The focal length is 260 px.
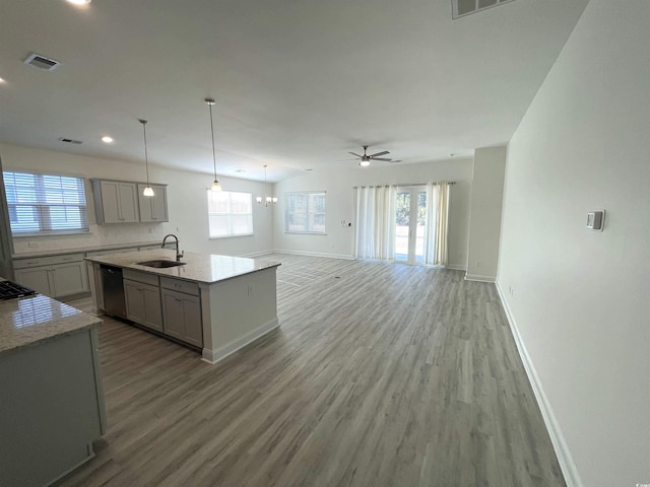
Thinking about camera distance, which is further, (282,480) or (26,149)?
(26,149)

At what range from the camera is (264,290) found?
3.32 m

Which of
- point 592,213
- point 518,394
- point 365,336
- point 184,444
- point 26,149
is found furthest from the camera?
point 26,149

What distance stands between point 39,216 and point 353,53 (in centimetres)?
599

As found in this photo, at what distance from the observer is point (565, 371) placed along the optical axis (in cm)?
173

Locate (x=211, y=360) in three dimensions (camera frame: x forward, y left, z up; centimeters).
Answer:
(271, 119, -123)

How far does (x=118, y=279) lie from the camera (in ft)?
11.9

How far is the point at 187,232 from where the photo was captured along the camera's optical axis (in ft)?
23.4

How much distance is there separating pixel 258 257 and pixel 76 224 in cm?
485

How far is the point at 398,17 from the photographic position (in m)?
1.85

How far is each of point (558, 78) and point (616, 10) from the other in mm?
1023

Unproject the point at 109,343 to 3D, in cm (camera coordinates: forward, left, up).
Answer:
(311, 260, -120)

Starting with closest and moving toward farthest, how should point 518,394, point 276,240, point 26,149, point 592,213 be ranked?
point 592,213
point 518,394
point 26,149
point 276,240

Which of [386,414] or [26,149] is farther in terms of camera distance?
[26,149]

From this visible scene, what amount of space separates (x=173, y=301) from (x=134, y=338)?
856 mm

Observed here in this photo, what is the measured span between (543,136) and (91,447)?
4486mm

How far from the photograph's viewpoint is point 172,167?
663 centimetres

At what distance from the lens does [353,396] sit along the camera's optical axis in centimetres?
223

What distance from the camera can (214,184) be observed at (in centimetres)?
397

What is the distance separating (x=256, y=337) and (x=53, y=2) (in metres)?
3.36

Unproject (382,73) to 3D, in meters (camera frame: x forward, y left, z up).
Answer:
(2.57, -0.57, 1.69)

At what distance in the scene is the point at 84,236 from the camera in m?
5.21
